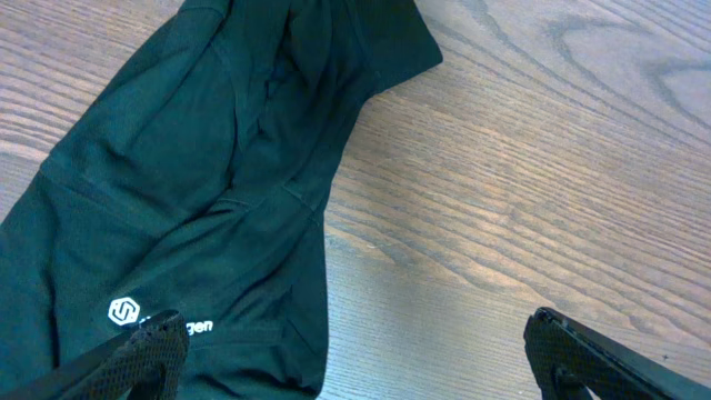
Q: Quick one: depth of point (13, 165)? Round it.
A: 28 centimeters
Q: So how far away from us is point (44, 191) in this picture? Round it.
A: 27 centimeters
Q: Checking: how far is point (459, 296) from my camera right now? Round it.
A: 32 centimeters
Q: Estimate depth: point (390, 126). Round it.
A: 32 centimeters
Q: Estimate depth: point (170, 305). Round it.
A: 26 centimeters
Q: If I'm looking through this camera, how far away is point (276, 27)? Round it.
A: 29 centimeters
